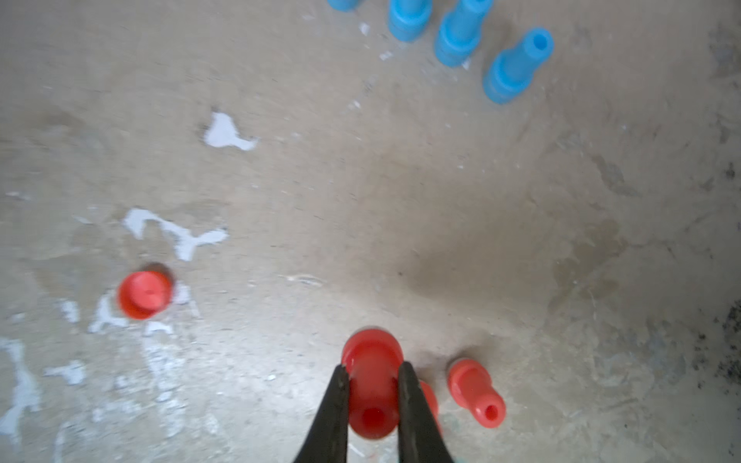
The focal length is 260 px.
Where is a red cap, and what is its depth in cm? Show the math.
Position in the image: (145, 290)
Edges: (145, 271), (145, 318)
Size in pixels = 318 - 271 = 47 px
True size ~ 2.7 cm
Distance from the camera = focal length * true size / size in pixels = 260 * 2.7 / 47 = 14.9 cm
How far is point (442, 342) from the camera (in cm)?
17.1
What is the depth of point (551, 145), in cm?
17.9
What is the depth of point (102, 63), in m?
0.161
